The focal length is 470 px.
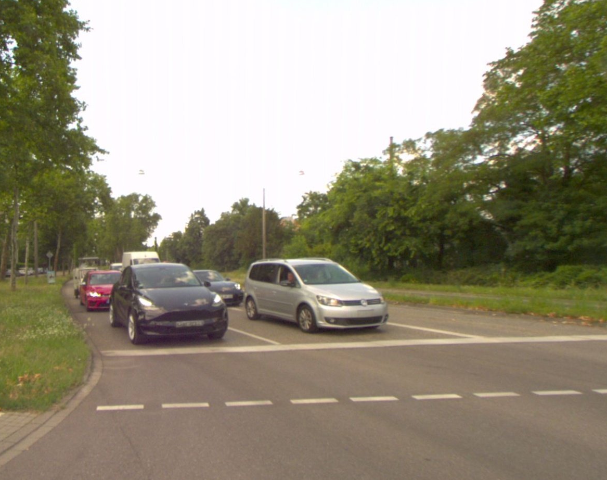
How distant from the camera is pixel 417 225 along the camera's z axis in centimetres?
3248

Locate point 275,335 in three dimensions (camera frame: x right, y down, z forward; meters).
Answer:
(-0.73, 2.17, 10.94)

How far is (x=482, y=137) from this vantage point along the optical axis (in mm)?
28624

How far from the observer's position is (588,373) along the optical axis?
26.7 ft

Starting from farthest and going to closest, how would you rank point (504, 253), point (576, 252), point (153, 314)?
point (504, 253) > point (576, 252) > point (153, 314)

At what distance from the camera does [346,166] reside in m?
36.3

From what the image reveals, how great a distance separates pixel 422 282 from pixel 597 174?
10011 mm

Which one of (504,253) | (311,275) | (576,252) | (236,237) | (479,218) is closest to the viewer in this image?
(311,275)

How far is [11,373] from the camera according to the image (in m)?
5.73

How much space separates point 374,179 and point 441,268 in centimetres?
722

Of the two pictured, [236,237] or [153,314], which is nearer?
[153,314]

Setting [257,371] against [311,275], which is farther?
[311,275]

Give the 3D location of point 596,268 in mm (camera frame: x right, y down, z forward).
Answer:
(12827, 1504, 27340)

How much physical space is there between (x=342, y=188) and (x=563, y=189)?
11.3 m

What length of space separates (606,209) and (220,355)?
24.1 m

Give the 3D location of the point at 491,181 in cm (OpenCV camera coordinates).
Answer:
(980, -318, 3172)

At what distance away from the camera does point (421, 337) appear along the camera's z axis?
11.0m

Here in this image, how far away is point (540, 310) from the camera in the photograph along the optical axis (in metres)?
13.9

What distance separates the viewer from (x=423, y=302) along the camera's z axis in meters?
16.6

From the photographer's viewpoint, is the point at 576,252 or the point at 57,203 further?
the point at 57,203

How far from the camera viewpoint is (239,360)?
8.15 m

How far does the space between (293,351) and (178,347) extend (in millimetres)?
2236

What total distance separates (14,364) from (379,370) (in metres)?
5.60
